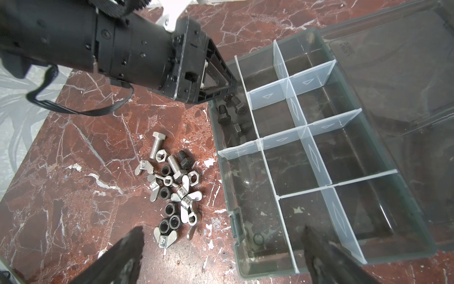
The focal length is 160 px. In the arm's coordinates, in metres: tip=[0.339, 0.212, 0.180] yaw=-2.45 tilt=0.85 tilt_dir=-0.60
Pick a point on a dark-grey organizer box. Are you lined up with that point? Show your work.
Dark-grey organizer box: pixel (241, 260)
Going straight down, the gripper lands at: (252, 215)
Offset right in the picture ≈ -0.013 m
Offset up in the picture ≈ -0.049 m
Picture right, in the arm's axes = (cos(yaw), sin(yaw)) = (cos(-2.45), sin(-2.45)) = (-0.770, -0.638)
Picture up, in the arm's axes = (-sin(yaw), cos(yaw)) = (0.638, -0.770)
Move = offset right × picture right + offset up × picture up = -0.013 × (-0.770, -0.638) + (-0.049) × (0.638, -0.770) = (-0.021, 0.046) m
New position = tip + move = (0.339, 0.212) + (-0.021, 0.046) = (0.318, 0.258) m
Length of the move = √((-0.021)² + 0.046²) = 0.051 m
Lined up (within 0.02 m)? 0.051 ≥ 0.02, so no
